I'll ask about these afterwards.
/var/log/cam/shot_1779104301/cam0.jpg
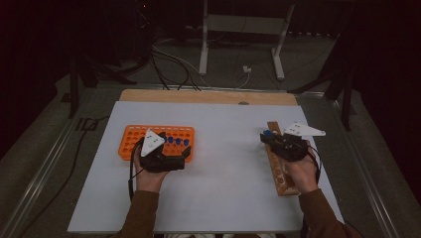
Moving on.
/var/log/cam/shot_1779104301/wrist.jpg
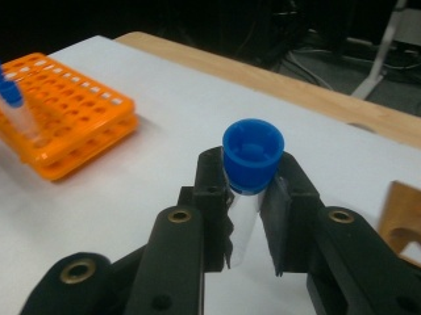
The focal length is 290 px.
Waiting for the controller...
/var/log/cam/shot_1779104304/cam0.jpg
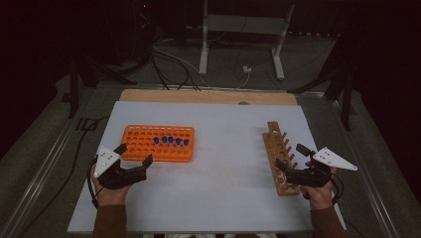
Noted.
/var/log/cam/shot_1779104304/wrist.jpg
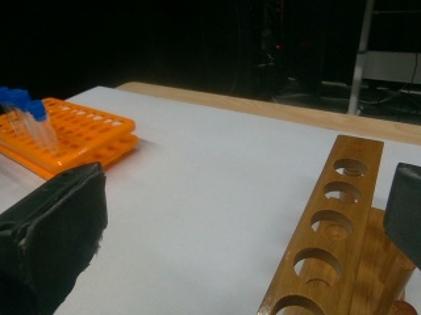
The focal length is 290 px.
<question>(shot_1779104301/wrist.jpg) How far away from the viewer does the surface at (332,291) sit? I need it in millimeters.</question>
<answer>68</answer>
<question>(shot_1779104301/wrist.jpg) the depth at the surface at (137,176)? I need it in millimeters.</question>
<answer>311</answer>
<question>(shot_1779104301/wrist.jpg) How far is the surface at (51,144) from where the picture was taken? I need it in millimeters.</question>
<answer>284</answer>
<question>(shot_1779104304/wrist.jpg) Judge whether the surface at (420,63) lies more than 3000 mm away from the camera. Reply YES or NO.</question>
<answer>NO.</answer>
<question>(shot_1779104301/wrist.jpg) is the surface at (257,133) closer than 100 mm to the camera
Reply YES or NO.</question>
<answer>YES.</answer>
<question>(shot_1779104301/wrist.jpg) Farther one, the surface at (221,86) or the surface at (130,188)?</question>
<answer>surface at (221,86)</answer>
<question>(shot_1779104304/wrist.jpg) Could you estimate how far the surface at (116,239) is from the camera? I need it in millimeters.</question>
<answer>282</answer>
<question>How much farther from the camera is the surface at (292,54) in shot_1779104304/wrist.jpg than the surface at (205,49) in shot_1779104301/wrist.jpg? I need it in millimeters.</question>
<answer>399</answer>
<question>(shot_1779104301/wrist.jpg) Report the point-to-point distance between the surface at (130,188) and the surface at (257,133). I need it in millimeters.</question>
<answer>241</answer>
